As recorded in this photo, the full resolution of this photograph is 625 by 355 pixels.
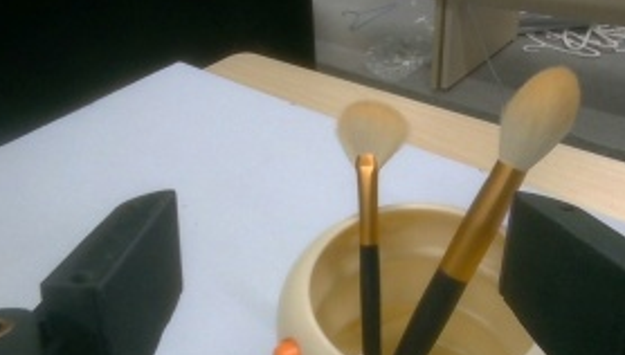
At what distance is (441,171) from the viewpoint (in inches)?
15.26

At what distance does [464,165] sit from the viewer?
0.393 meters

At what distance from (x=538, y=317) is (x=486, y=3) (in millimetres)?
1795

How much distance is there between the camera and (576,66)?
2.070 meters

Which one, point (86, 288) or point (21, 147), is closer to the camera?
point (86, 288)

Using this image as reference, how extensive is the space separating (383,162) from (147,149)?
318 millimetres

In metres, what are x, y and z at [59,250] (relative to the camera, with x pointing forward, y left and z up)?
(0.353, 0.187, -0.054)

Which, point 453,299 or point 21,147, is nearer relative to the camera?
point 453,299

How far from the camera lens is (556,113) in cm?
16.7

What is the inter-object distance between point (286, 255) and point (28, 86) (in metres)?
0.643

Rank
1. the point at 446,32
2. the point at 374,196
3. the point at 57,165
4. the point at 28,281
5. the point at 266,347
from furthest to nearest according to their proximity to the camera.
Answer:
the point at 446,32, the point at 57,165, the point at 28,281, the point at 266,347, the point at 374,196

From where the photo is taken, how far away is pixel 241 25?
3.870 feet

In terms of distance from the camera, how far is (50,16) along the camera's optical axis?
2.491 feet

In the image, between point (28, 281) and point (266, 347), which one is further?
point (28, 281)

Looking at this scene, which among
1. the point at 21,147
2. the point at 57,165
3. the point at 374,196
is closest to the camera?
the point at 374,196

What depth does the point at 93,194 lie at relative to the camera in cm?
40.5

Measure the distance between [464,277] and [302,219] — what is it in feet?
0.600

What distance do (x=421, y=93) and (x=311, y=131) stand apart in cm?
162.6

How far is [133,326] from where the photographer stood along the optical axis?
2.95 inches

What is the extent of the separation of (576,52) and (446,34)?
2.399 ft

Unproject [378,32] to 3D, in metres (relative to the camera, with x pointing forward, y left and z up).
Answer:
(2.530, -0.337, 0.743)

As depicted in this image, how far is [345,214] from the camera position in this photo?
1.166 ft

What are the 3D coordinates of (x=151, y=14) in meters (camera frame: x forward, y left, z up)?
(0.928, 0.308, 0.312)
